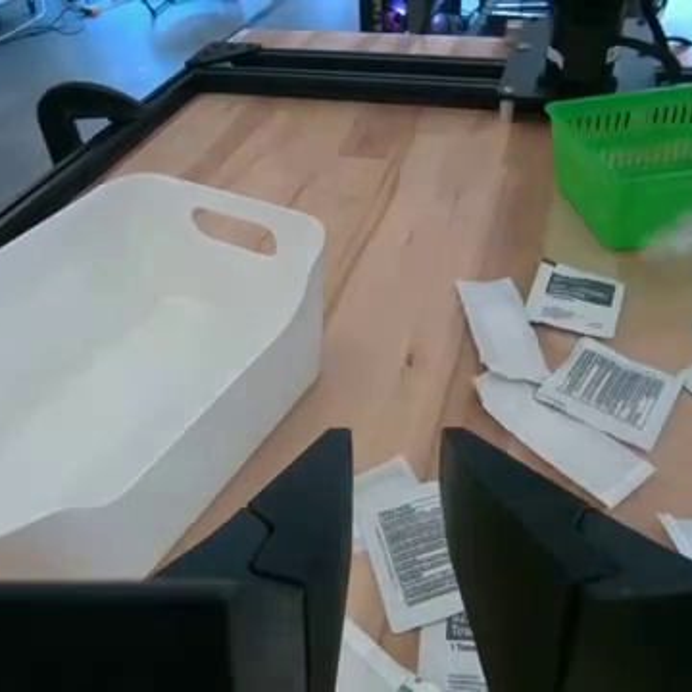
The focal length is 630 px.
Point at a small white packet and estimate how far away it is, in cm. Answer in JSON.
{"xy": [610, 391], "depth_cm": 31.5}
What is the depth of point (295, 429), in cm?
31.5
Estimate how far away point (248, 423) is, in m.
0.289
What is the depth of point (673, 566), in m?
0.061
